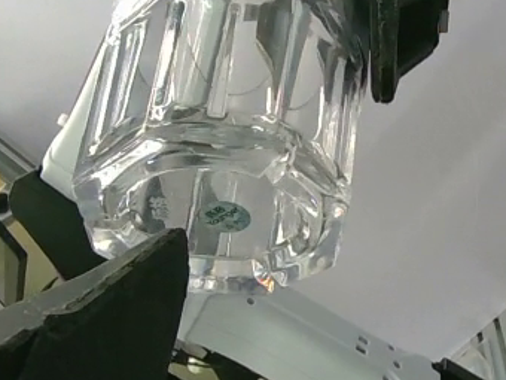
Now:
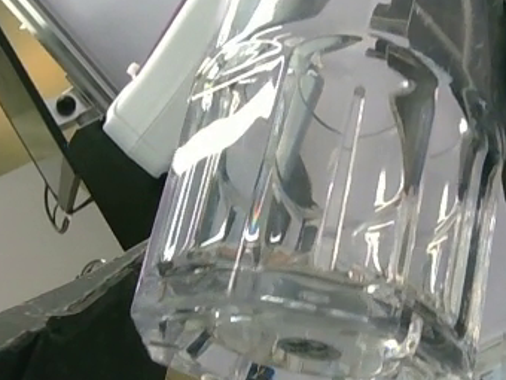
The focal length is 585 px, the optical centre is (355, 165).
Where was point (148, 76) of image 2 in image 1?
[75, 119]
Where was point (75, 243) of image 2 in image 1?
hidden
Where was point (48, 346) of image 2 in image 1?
on the gripper
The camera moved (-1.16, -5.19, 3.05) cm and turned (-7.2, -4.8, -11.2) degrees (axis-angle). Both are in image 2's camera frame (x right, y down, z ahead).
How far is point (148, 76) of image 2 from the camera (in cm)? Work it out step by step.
In image 1: (75, 119)
Lens distortion: small
Without the rotation = (75, 119) rotated by (7.2, 4.8, 11.2) degrees = (148, -1)
Shift in y = -1 - 76 = -77 px
Pixels from centre = -1 - 165 = -166 px
Depth = (focal length * move down - pixels from centre * move ahead) / shift = (585 * (-5.19) - (-166) * 3.05) / (-77) = (-3036.15 - (-506.3)) / (-77) = -2529.85 / (-77) = 32.9 cm
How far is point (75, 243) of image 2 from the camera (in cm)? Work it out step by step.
In image 1: hidden, so can't triangulate
Estimated depth: about 225.8 cm
